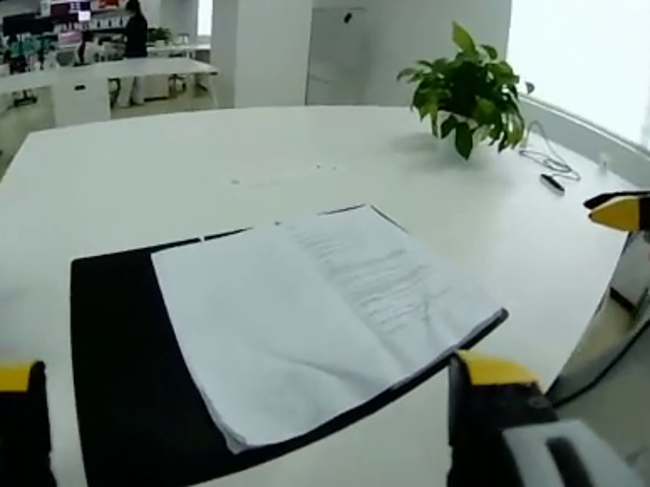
Taking the folder at (128, 369) as the reference, how far behind it is the spot at (518, 148) in depth? Round it. 1.0 m
i need the depth for the spot at (446, 201)
Round it. 0.7 m
At what distance from the camera does the spot at (466, 27) appear? Round it. 2.3 m
Verify: the spot at (397, 52) has smaller depth from the camera than the spot at (153, 173). no
What distance is the spot at (275, 35) from the camera at? Round it. 2.6 m
Next, the distance between the folder at (128, 369) and the spot at (466, 27). Round it. 3.0 m
